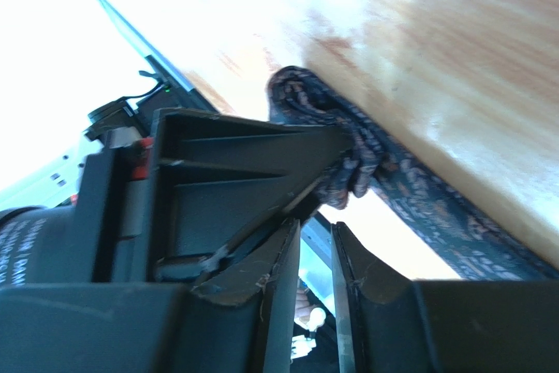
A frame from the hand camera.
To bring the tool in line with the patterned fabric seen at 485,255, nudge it right.
